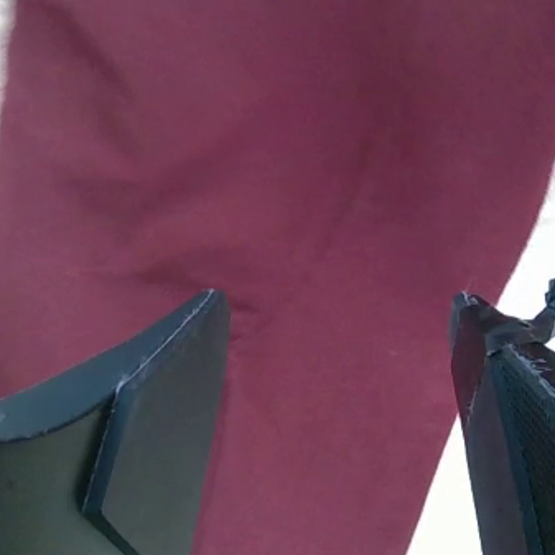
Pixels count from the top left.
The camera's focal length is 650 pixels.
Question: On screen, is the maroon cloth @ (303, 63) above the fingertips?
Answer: yes

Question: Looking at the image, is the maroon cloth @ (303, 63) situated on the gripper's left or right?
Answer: left

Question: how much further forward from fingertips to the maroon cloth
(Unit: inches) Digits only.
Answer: 5

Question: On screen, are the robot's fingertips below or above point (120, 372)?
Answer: above

